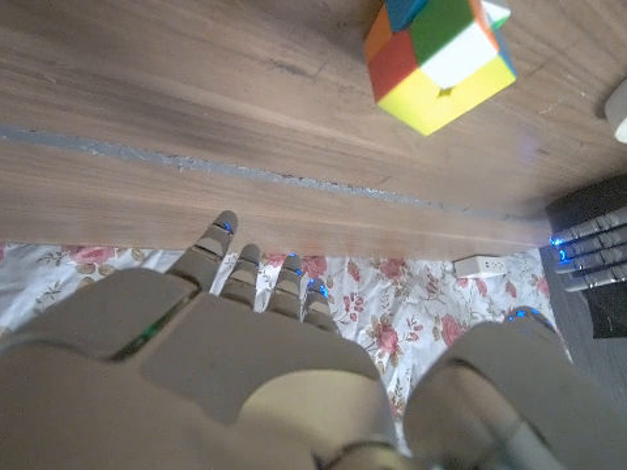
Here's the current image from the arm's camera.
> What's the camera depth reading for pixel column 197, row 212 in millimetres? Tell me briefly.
About 355mm.
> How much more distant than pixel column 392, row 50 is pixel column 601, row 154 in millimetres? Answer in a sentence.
Pixel column 601, row 154 sits 192mm further back.
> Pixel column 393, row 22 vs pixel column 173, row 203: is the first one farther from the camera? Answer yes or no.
no
